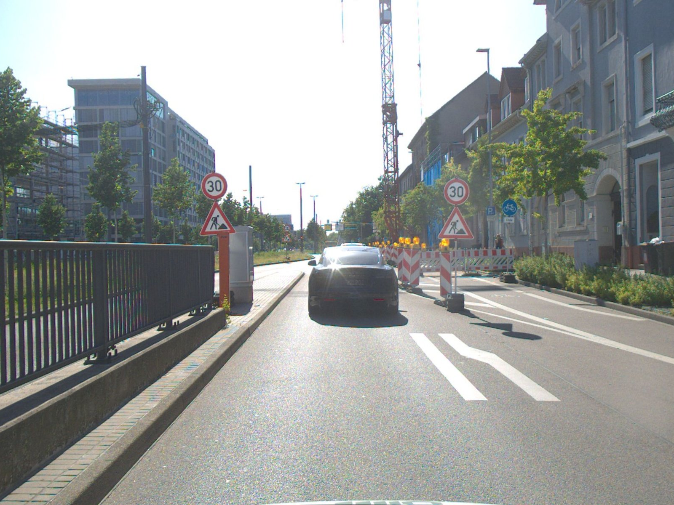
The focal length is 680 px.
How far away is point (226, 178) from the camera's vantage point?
1555cm

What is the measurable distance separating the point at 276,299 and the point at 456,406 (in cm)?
1065

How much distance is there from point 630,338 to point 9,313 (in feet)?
32.4

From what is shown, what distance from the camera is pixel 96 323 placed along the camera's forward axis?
582 cm

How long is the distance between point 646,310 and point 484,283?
31.2 feet

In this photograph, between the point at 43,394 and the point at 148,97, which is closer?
the point at 43,394

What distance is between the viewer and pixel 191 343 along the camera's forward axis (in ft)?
28.4

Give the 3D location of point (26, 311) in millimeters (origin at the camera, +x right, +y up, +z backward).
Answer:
(-2026, -367, -4489)

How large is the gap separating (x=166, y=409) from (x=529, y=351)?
19.6ft

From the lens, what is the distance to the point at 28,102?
62.4ft

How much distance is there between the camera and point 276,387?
7.60 meters

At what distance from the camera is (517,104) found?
45172 millimetres

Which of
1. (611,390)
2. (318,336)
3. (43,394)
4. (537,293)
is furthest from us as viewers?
(537,293)

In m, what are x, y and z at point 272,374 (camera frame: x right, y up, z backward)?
(-0.76, -1.38, -8.10)

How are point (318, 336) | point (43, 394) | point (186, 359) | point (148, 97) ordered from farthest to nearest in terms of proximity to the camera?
point (148, 97) > point (318, 336) > point (186, 359) > point (43, 394)

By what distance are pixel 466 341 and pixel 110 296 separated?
6.28 metres

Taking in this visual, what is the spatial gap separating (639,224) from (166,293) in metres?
21.7

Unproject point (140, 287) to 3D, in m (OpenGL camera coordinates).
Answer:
(-2.07, -0.35, -7.21)

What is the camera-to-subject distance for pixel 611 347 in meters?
10.3

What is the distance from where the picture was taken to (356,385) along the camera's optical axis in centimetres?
754

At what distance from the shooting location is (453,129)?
252 ft

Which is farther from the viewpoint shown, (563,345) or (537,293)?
(537,293)

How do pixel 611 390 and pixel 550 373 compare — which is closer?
pixel 611 390
